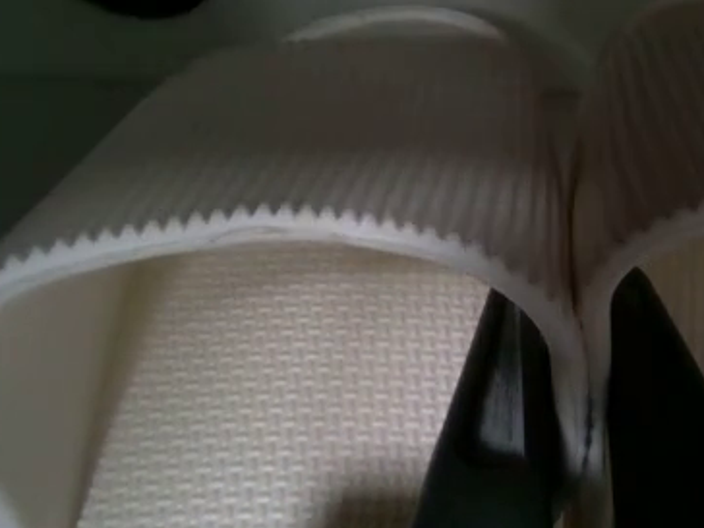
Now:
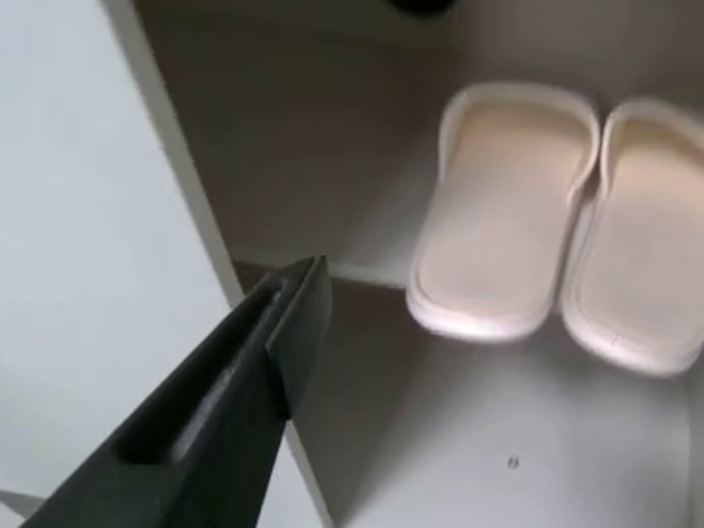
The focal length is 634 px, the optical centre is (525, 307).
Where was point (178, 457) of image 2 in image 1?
on the gripper
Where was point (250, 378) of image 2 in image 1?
on the gripper
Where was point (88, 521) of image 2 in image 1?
on the gripper
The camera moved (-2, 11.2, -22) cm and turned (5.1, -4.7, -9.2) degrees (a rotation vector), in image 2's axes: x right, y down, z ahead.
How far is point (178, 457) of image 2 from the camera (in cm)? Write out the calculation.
In image 1: it moves with the camera, so can't triangulate
Depth ≈ 7.8 cm
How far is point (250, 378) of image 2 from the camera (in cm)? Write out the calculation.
In image 1: it moves with the camera, so can't triangulate
Depth ≈ 9.0 cm
